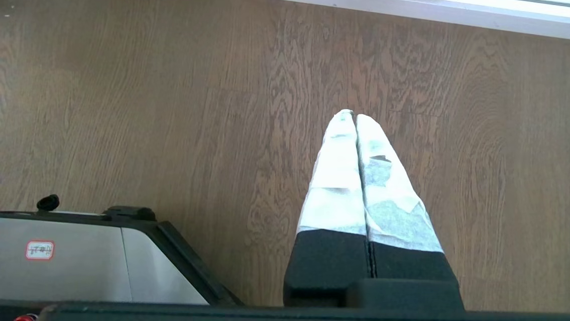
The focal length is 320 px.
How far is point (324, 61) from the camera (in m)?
0.717
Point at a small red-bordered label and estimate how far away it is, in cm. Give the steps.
Location: (38, 252)
Opposite edges: (26, 249), (54, 250)
Size in the image = √((54 - 26)² + (250 - 249)²) = 28 px
Actual size ≈ 3.3 cm
Distance = focal length · actual size / size in the image = 320 · 3.3 / 28 = 37.7 cm
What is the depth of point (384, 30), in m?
0.734
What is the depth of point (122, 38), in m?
0.702
